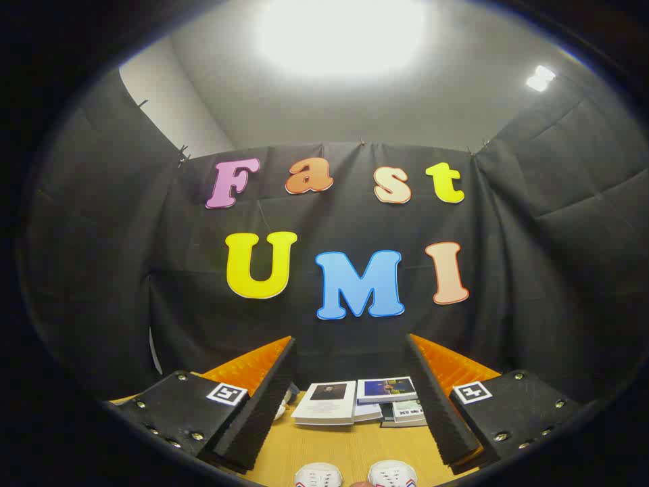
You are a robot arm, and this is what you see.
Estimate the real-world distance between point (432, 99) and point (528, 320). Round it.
It's about 227 cm.
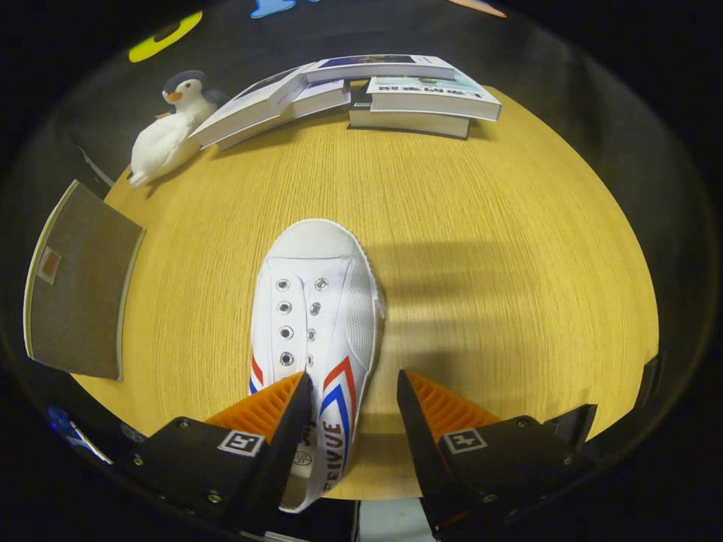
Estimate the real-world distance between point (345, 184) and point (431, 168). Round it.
It's about 10 cm.
